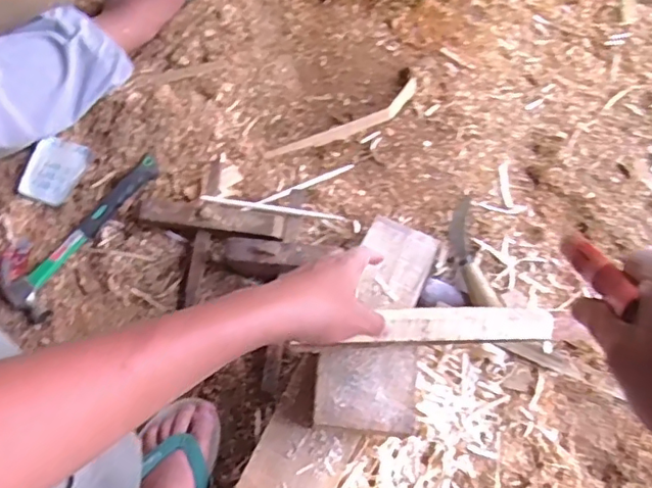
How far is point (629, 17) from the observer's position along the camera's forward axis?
92.1 centimetres

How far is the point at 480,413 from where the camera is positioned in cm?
68.5

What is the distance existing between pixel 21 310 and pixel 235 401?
0.980 feet

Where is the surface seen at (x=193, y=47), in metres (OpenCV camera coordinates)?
(-0.212, -0.316, 0.947)

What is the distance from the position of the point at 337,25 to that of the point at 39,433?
0.805 m

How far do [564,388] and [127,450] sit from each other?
48.8 cm

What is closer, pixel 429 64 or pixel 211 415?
pixel 211 415

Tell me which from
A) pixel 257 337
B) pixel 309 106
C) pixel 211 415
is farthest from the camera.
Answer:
pixel 309 106

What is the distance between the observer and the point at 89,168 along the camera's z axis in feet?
2.805

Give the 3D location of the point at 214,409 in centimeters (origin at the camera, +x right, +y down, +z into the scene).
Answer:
(-13.4, 19.9, 70.9)

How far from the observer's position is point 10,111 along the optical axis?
79.9 cm

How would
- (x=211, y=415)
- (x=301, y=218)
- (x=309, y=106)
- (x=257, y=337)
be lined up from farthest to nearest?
1. (x=309, y=106)
2. (x=301, y=218)
3. (x=211, y=415)
4. (x=257, y=337)

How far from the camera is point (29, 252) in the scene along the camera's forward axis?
79.8 centimetres

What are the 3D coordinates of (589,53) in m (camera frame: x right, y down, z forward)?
(0.406, -0.294, 0.909)

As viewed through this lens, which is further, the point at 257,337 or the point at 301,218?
the point at 301,218

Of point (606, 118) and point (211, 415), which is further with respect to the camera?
point (606, 118)

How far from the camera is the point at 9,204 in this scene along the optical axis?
0.821 m

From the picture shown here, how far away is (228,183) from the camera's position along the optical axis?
0.835 meters

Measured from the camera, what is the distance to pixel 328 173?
2.779ft

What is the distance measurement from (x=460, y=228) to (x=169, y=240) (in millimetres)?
394

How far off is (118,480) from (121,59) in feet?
2.024

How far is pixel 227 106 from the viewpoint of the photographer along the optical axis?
2.920ft

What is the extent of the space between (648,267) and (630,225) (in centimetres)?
56.0
